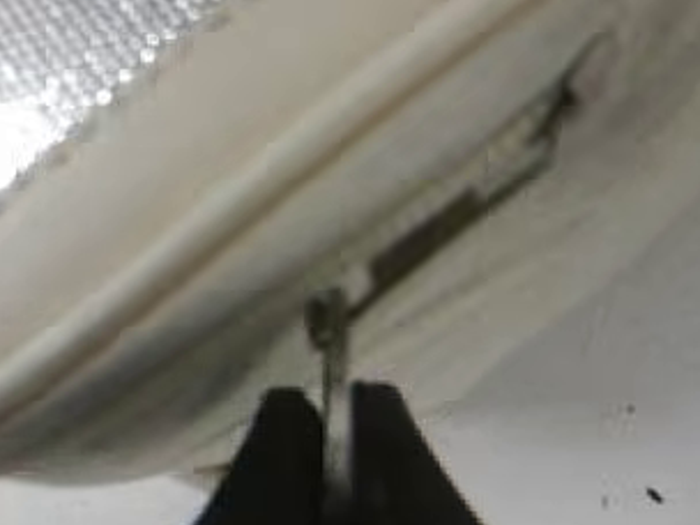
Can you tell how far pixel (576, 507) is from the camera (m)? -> 0.208 metres or so.
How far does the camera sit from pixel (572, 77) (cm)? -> About 10.1 centimetres.
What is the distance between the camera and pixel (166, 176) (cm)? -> Depth: 8.7 centimetres.
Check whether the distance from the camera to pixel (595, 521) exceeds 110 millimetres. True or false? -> True.
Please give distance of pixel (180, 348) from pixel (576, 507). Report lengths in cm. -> The distance is about 13.2 centimetres.
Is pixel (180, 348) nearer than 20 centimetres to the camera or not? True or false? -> True.
